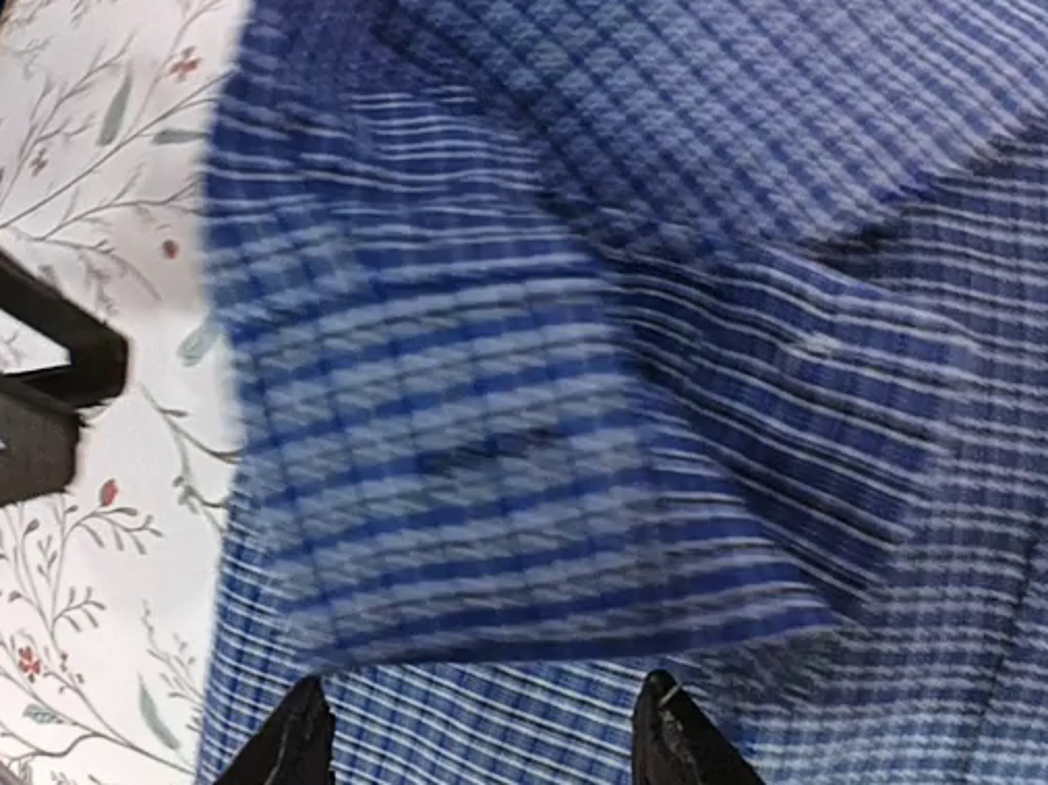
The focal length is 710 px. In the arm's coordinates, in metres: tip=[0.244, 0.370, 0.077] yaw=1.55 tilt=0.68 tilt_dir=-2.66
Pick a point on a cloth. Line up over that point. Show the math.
Cloth: pixel (667, 220)
Spot straight below the gripper: (520, 671)
Offset right in the image ≈ 0.025 m
Offset up in the image ≈ 0.084 m
Image right, in the arm's axes = (cos(yaw), sin(yaw)) = (cos(1.55), sin(1.55)) = (0.021, 1.000)
Image up, in the arm's axes = (-sin(yaw), cos(yaw)) = (-1.000, 0.021)
Move = offset right × image right + offset up × image up = 0.025 × (0.021, 1.000) + 0.084 × (-1.000, 0.021) = (-0.083, 0.027) m
Goal = tip + move = (0.244, 0.370) + (-0.083, 0.027) = (0.161, 0.397) m
Distance to move = √((-0.083)² + 0.027²) = 0.087 m
Lined up already (within 0.02 m)? 0.087 ≥ 0.02, so no
